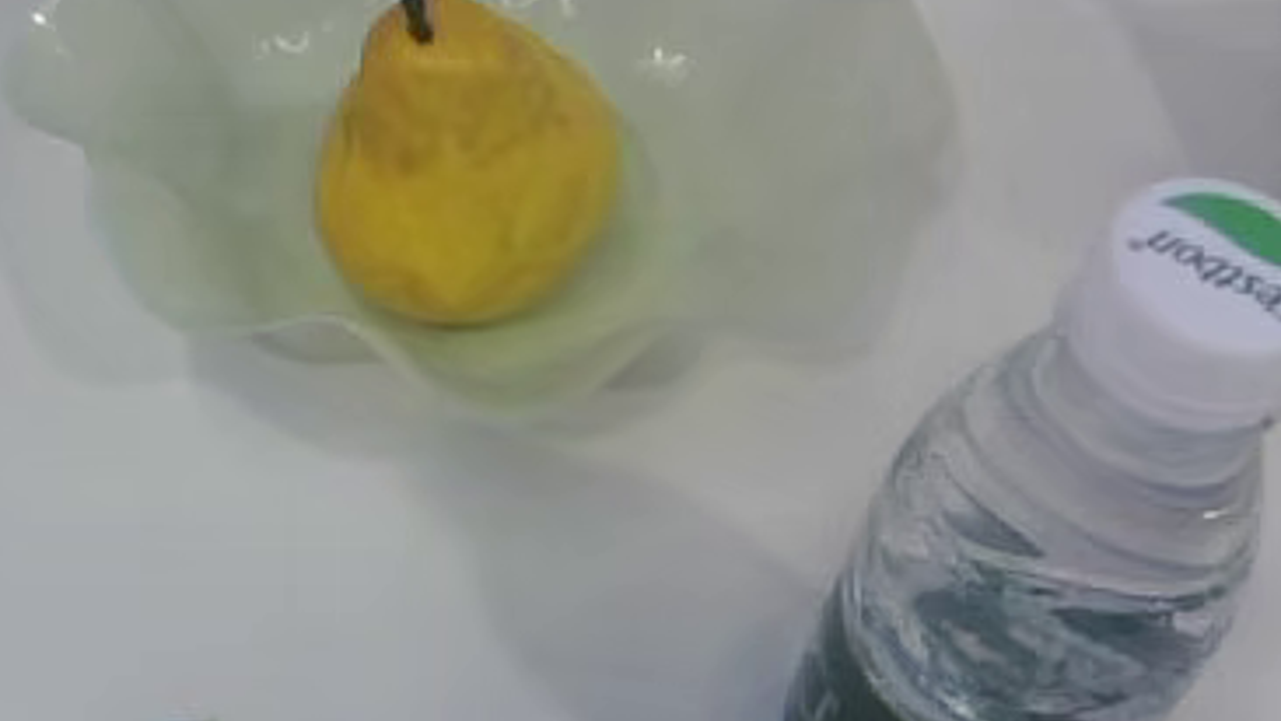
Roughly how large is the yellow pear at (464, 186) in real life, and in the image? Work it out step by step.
True span ~ 7.2 cm
Edge pixels: (406, 320), (532, 31)
Apparent span = sqrt((532 - 406)**2 + (320 - 31)**2) = 315 px
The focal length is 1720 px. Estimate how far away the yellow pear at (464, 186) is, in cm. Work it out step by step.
Depth = focal length * true span / apparent span = 1720 * 7.2 / 315 = 39.3 cm
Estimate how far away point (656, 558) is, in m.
0.393
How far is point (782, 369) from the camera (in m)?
0.429
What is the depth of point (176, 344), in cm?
41.4
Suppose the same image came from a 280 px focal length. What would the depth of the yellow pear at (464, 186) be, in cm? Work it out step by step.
Depth = focal length * true span / apparent span = 280 * 7.2 / 315 = 6.4 cm
